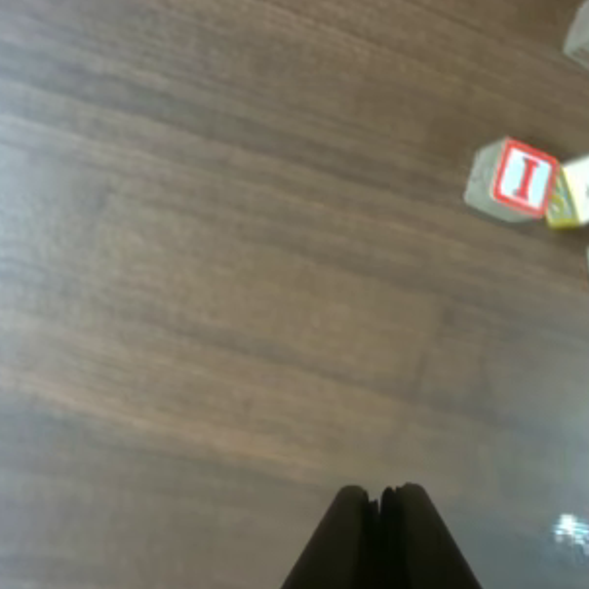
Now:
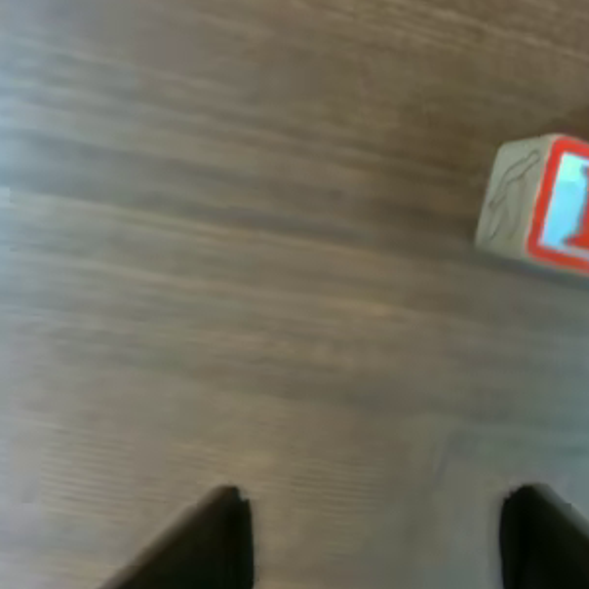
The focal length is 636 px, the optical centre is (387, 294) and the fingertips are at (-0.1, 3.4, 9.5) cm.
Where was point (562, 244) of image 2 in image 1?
[510, 194]
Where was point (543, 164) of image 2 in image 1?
[501, 152]
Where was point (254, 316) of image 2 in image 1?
[342, 227]
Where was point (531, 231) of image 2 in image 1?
[495, 184]
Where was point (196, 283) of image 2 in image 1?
[314, 205]
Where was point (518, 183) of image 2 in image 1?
[488, 166]
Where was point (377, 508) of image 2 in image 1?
[403, 346]
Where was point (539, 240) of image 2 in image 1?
[499, 190]
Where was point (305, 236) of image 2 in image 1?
[374, 187]
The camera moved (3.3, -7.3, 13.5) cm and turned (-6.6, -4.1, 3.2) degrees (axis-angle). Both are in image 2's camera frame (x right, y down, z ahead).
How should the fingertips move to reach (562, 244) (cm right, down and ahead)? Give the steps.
In image 1: (510, 194)
Lens distortion: small
Without the rotation = (510, 194) rotated by (6.6, 4.1, -3.2) degrees = (554, 106)
Shift in y = 106 − 244 = -138 px
Pixels from centre = 106 − 294 = -188 px
Depth = (focal length × move down − pixels from centre × move ahead) / shift = (636 × (-7.3) − (-188) × 13.5) / (-138) = (-4642.8 − (-2538)) / (-138) = -2104.8 / (-138) = 15.3 cm
Right of the camera = (x − centre x) × depth / focal length = (562 − 387) × 15.3 / 636 = 4.2 cm
Down from the camera = (y − centre y) × depth / focal length = (244 − 294) × 15.3 / 636 = -1.2 cm
From the fingertips = (right, down, depth) − fingertips = (4.2, -1.2, 15.3) − (-0.1, 3.4, 9.5) = (4.3, -4.6, 5.8) cm
Is that point where the fingertips would close? no
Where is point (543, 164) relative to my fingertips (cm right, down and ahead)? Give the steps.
In image 1: (501, 152)
Lens distortion: small
Without the rotation = (501, 152) rotated by (6.6, 4.1, -3.2) degrees = (543, 62)
Shift in y = 62 − 164 = -102 px
Pixels from centre = 62 − 294 = -232 px
Depth = (focal length × move down − pixels from centre × move ahead) / shift = (636 × (-7.3) − (-232) × 13.5) / (-102) = (-4642.8 − (-3132)) / (-102) = -1510.8 / (-102) = 14.8 cm
Right of the camera = (x − centre x) × depth / focal length = (543 − 387) × 14.8 / 636 = 3.6 cm
Down from the camera = (y − centre y) × depth / focal length = (164 − 294) × 14.8 / 636 = -3.0 cm
From the fingertips = (right, down, depth) − fingertips = (3.6, -3.0, 14.8) − (-0.1, 3.4, 9.5) = (3.7, -6.4, 5.3) cm
Is that point where the fingertips would close? no
